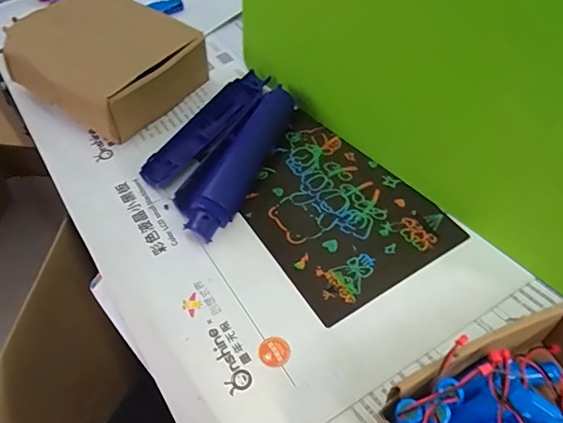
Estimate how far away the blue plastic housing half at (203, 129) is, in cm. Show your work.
Endpoints: (148, 184), (259, 78)
Real span ~ 15.1 cm
Span in pixels = sqrt((259 - 148)**2 + (184 - 78)**2) = 153 px
Focal length ~ 470 px
Distance = focal length * real span / span in pixels = 470 * 15.1 / 153 = 46.4 cm
